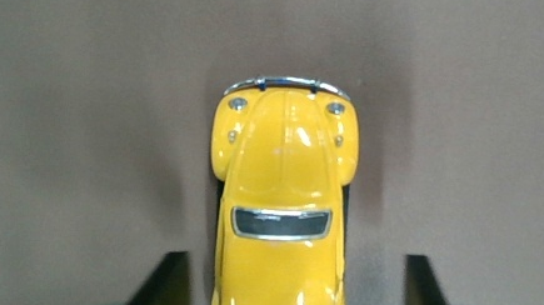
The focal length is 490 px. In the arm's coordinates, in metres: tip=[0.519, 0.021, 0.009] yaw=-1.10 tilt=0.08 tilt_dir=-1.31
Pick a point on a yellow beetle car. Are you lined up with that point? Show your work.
Yellow beetle car: pixel (282, 234)
Spot straight below the gripper: (301, 274)
Offset right in the image ≈ -0.006 m
Offset up in the image ≈ 0.023 m
Image right, in the arm's axes = (cos(yaw), sin(yaw)) = (cos(-1.10), sin(-1.10)) = (0.454, -0.891)
Image up, in the arm's axes = (-sin(yaw), cos(yaw)) = (0.891, 0.454)
Move = offset right × image right + offset up × image up = -0.006 × (0.454, -0.891) + 0.023 × (0.891, 0.454) = (0.018, 0.016) m
Target = tip + move = (0.519, 0.021) + (0.018, 0.016) = (0.537, 0.037) m
Length of the move = √(0.018² + 0.016²) = 0.024 m
Lined up (within 0.02 m)? 0.024 ≥ 0.02, so no
